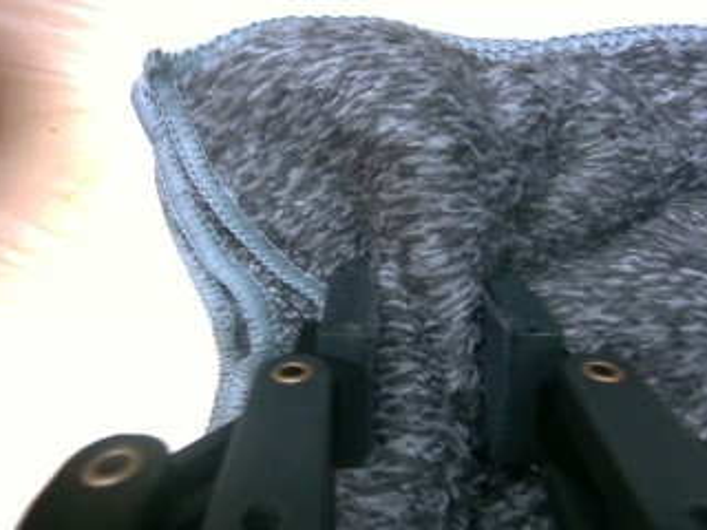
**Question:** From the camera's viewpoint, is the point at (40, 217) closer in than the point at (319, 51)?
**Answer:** No

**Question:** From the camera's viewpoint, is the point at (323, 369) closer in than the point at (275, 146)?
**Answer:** Yes

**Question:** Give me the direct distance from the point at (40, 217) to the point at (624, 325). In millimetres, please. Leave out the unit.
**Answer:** 144

